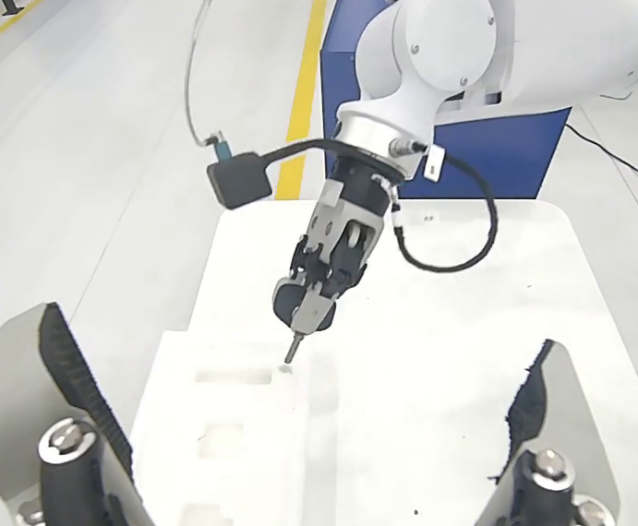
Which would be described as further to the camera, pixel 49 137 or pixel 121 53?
pixel 121 53

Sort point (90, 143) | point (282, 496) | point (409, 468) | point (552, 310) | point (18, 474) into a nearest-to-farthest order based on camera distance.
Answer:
point (18, 474) → point (282, 496) → point (409, 468) → point (552, 310) → point (90, 143)

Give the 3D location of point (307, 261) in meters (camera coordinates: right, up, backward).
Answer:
(-0.009, 0.001, -0.370)

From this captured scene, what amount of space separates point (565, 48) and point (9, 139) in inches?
102.21

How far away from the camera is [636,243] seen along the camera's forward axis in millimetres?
1556

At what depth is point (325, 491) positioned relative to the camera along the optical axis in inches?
17.99

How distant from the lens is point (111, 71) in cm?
268.3

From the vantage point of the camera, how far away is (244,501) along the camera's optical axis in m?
0.42

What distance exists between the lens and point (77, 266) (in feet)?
5.17

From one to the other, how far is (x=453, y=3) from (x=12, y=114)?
278.9 cm

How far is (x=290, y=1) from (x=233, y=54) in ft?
2.79

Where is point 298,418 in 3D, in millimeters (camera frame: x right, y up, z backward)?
(-23, -174, -478)

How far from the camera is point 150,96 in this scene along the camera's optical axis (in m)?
2.43

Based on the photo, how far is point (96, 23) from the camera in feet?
10.67

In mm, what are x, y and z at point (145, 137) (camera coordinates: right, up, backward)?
(-826, 592, -2154)

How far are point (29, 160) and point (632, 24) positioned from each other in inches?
93.79

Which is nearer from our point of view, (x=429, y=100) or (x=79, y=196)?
(x=429, y=100)

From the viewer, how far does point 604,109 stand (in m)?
2.18

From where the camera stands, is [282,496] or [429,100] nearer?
[429,100]

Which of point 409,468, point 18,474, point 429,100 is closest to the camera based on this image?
point 18,474

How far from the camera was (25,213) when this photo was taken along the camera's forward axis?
180.1cm

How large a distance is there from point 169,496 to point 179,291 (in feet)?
3.64

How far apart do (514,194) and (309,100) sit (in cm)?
168.8
